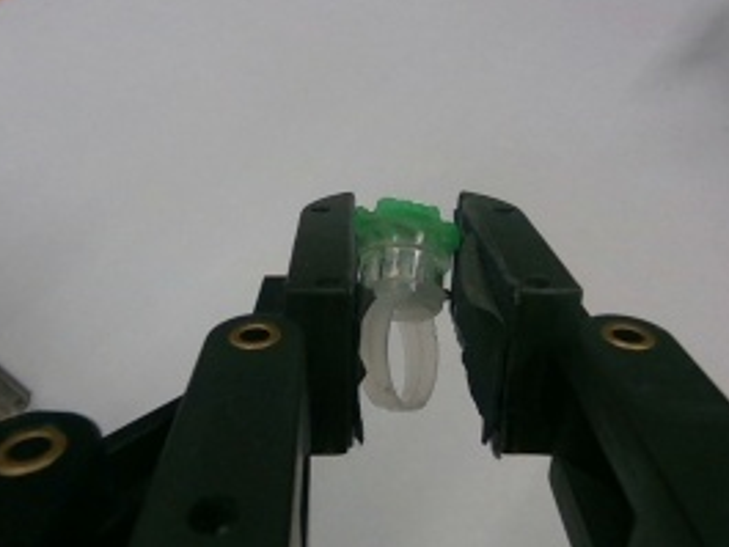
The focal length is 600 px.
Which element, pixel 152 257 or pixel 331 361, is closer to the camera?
pixel 331 361

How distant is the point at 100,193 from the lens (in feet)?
0.851

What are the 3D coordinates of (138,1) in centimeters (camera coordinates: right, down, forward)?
(-13.1, -15.9, 34.4)

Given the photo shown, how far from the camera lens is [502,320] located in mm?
81

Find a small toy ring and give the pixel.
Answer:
[400, 306]

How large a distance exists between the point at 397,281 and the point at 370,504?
0.391ft

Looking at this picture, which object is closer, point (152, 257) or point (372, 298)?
point (372, 298)

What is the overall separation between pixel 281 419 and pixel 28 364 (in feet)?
0.619

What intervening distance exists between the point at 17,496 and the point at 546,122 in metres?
0.277

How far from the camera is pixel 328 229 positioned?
9.5cm

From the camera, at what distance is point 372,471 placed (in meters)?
0.192

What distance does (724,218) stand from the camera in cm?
25.3

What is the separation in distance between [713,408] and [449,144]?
0.746 ft

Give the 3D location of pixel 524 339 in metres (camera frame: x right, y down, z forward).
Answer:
(0.021, 0.009, 0.079)

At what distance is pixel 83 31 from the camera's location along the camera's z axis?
0.327 m

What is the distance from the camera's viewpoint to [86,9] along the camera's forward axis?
1.116 ft

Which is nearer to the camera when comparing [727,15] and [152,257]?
[152,257]

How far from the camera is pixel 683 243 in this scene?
245 millimetres
